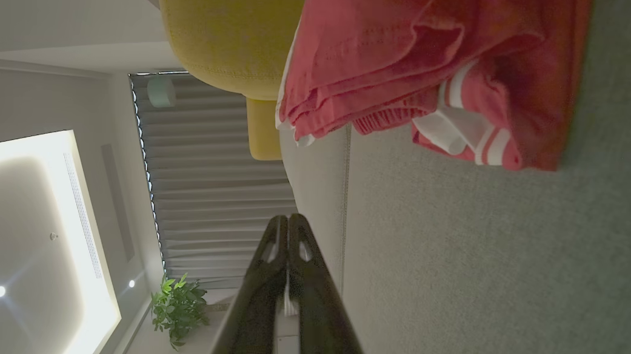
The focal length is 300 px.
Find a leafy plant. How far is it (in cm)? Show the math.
Pixel: (178, 301)
Edges: (154, 326), (201, 288)
Apparent size = √((201 − 154)² + (326 − 288)²) = 60 px
True size ≈ 73.2 cm
Distance = focal length × true size / apparent size = 300 × 73.2 / 60 = 366.0 cm
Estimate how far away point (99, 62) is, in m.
2.434
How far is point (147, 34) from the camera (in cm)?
167.7
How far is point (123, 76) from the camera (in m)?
3.544
